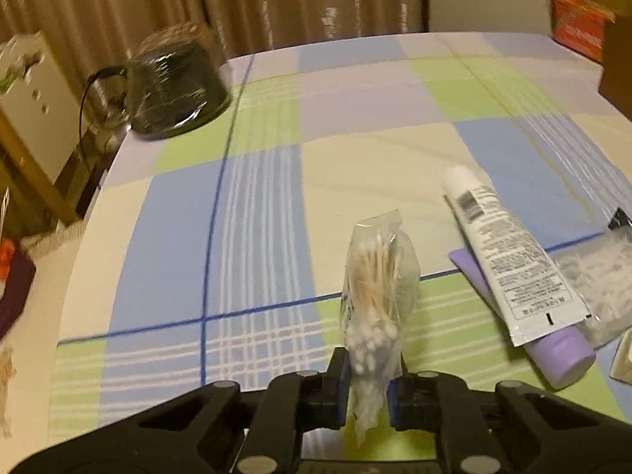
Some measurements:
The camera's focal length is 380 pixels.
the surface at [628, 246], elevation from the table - 2 cm.
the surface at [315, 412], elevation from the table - 9 cm.
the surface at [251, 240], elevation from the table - 0 cm.
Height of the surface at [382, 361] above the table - 6 cm.
